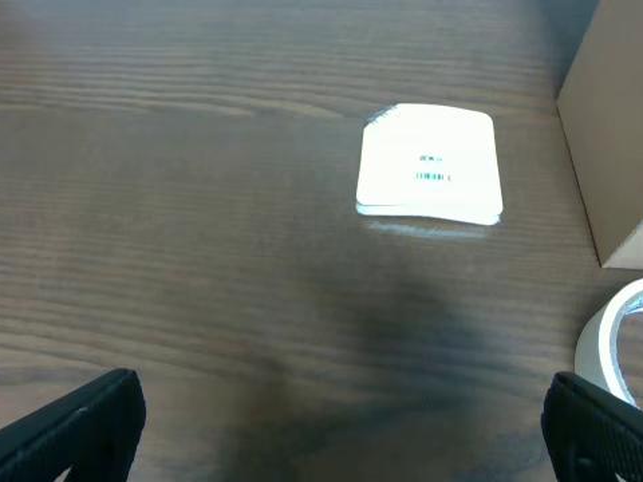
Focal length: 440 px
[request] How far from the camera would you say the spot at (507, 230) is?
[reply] 0.233 m
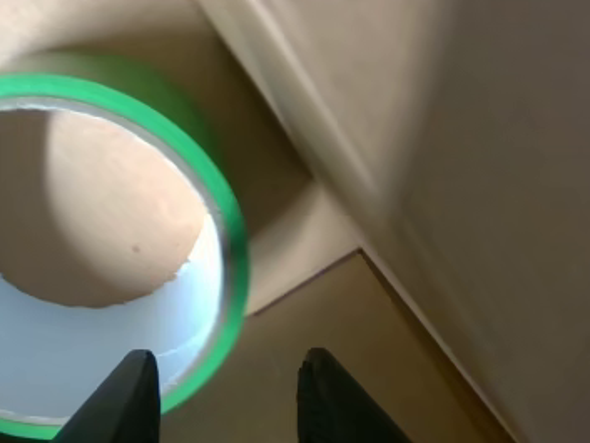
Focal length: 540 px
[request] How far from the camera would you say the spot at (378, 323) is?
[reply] 0.157 m
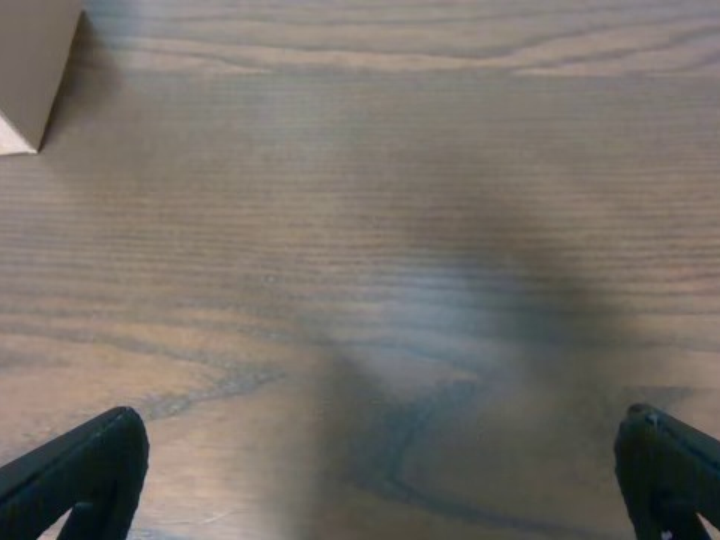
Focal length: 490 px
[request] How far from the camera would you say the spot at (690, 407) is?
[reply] 0.179 m
